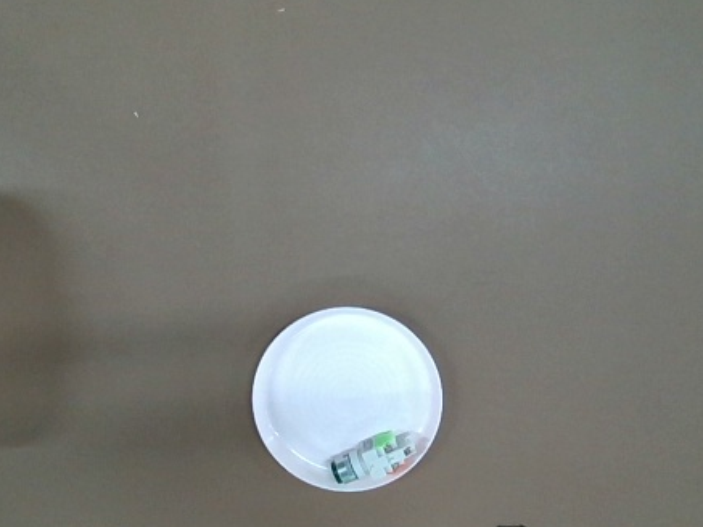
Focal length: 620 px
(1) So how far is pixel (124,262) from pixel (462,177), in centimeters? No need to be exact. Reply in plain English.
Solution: The Euclidean distance from pixel (124,262) to pixel (462,177) measures 34 centimeters.
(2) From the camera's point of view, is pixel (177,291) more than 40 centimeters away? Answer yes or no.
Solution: Yes
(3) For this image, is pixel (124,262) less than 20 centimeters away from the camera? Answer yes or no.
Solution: No
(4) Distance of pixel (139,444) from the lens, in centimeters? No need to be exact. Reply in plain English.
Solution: Seen from the camera, pixel (139,444) lies at a depth of 62 centimeters.
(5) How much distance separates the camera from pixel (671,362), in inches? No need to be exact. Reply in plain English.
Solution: The camera sees pixel (671,362) at a depth of 24 inches.
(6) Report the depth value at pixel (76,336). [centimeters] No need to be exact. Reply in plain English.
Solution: The camera sees pixel (76,336) at a depth of 62 centimeters.
